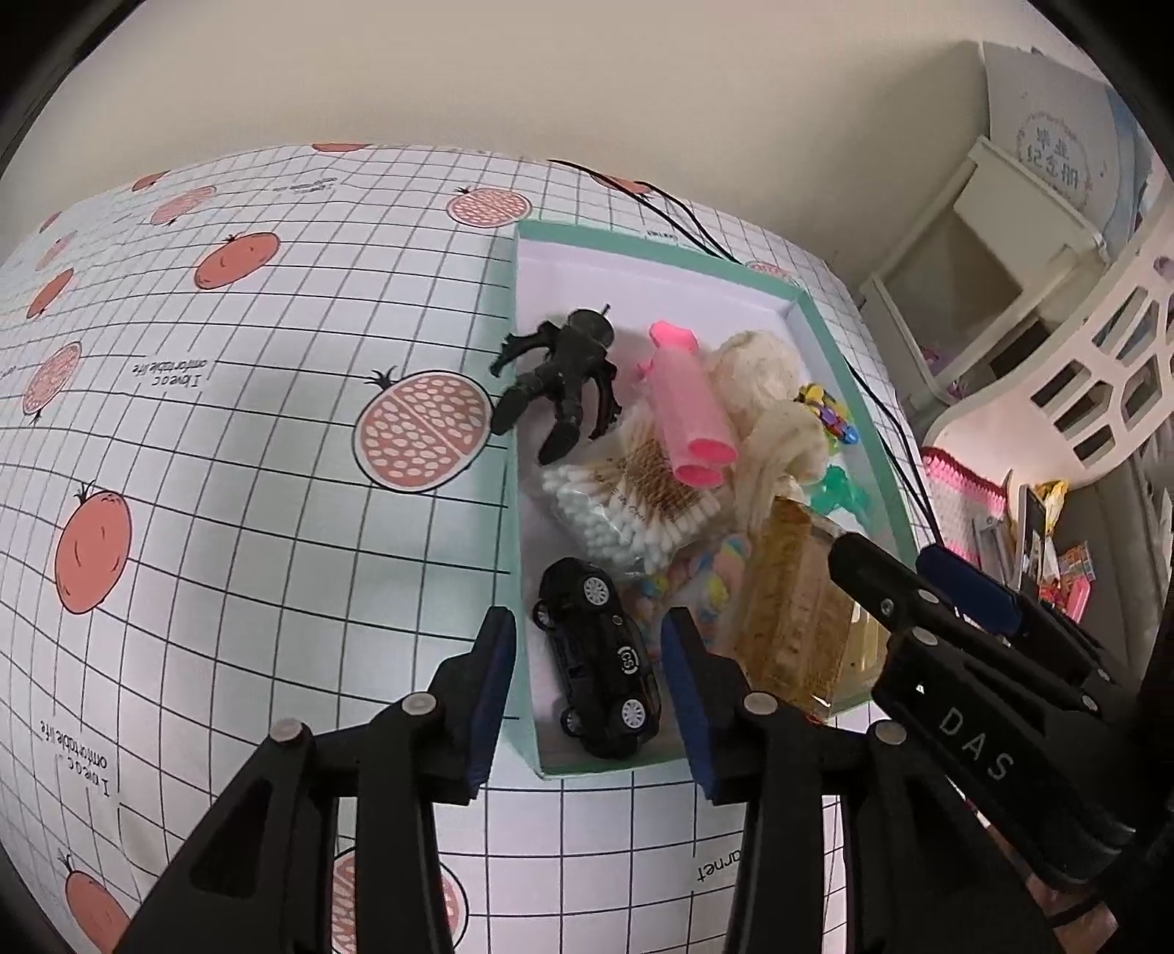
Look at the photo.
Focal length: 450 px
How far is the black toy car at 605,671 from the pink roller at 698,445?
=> ~83 mm.
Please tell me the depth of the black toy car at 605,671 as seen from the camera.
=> ~143 mm.
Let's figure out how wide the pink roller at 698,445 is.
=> ~26 mm.
